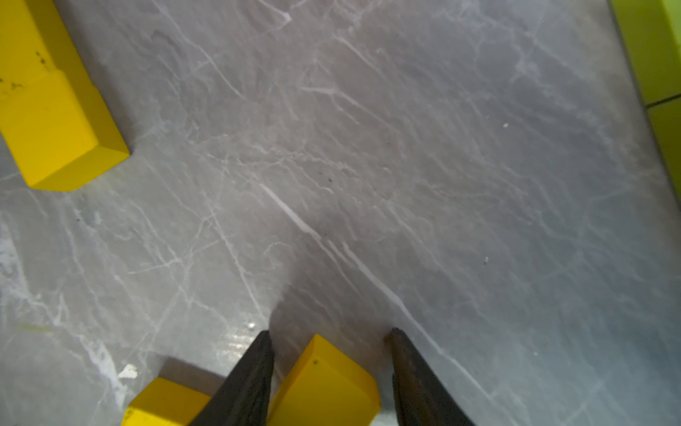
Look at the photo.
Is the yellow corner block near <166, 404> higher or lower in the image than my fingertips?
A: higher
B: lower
B
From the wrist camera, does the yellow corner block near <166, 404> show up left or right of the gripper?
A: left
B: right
A
